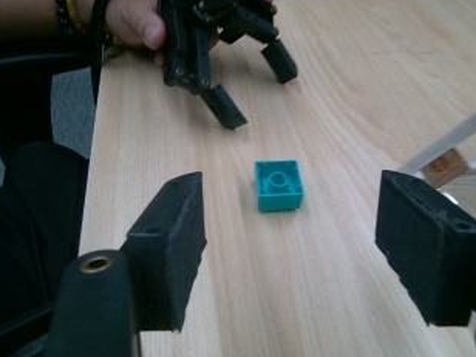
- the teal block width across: 3.3 centimetres.
